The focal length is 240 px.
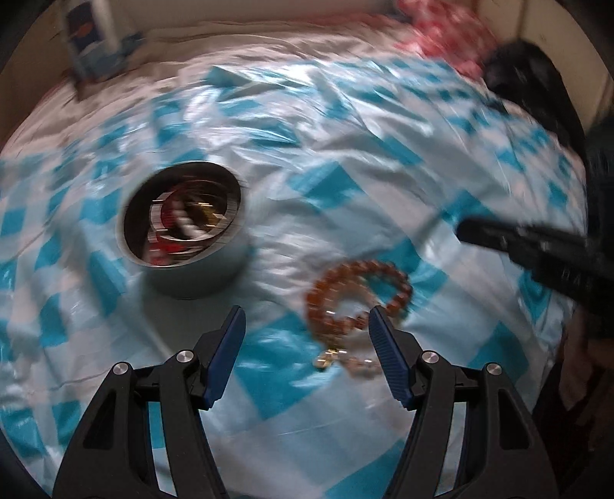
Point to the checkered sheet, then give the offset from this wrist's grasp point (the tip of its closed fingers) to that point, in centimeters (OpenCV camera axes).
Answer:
(384,173), offset (8.0, -11.2, 9.0)

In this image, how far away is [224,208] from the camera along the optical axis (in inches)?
6.60

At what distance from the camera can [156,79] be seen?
0.433m

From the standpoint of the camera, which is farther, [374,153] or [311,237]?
[374,153]

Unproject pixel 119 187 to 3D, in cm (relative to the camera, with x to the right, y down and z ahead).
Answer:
(-21.8, -7.3, 20.8)

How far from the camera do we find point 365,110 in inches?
11.16

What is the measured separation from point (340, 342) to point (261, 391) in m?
0.059

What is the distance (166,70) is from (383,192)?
2.261 feet

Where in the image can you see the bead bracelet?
[357, 296]

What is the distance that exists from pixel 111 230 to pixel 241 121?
0.212m

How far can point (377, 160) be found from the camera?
8.96 inches

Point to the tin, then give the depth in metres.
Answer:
[184,227], 0.158 metres

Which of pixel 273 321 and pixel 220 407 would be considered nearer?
pixel 220 407

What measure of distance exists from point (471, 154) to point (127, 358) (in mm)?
434

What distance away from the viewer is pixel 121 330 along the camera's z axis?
5.10 inches

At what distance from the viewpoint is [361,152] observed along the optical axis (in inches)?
9.27

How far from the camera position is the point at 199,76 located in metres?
0.372

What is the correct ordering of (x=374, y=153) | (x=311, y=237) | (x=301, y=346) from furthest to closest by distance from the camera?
(x=374, y=153) → (x=311, y=237) → (x=301, y=346)

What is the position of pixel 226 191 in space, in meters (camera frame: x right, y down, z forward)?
(-0.061, -0.045, 0.172)

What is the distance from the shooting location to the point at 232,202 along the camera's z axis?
0.165 meters
